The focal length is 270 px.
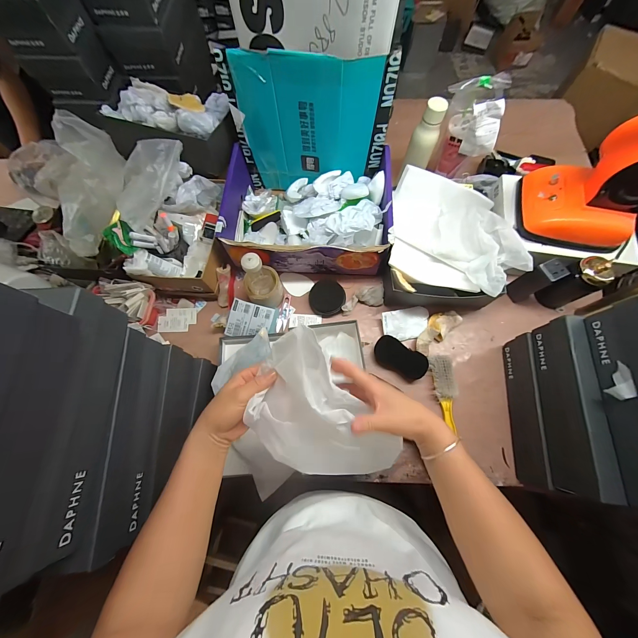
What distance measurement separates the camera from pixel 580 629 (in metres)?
0.245

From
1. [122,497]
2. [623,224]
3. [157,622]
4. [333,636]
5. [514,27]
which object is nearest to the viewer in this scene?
[333,636]

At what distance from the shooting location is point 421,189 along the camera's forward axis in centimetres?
69.1

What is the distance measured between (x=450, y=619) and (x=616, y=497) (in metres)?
0.389

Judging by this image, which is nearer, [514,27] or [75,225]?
[75,225]

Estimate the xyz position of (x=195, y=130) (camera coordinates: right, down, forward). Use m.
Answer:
(-0.285, -0.435, 0.626)

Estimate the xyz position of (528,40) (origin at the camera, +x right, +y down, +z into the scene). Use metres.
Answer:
(1.356, -1.796, 1.750)

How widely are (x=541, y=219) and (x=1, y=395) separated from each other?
87.9 cm

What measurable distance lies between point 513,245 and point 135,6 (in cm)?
101.2

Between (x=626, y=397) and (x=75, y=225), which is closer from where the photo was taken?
(x=626, y=397)

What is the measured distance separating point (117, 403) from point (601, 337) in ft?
2.492

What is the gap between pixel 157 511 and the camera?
1.027 feet

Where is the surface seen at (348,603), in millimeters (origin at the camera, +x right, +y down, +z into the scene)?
(24, 228, 218)

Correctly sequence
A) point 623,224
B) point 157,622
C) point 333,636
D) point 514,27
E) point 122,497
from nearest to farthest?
1. point 333,636
2. point 157,622
3. point 122,497
4. point 623,224
5. point 514,27

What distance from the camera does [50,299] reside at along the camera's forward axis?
30.0cm

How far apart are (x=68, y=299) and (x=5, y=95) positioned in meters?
1.122

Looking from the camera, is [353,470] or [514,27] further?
[514,27]

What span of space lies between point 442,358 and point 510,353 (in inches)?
6.24

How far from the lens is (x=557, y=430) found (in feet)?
1.598

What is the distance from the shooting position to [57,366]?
28.3 cm

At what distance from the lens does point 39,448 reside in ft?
0.860

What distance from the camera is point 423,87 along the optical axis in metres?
2.012

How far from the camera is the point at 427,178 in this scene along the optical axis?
674 millimetres
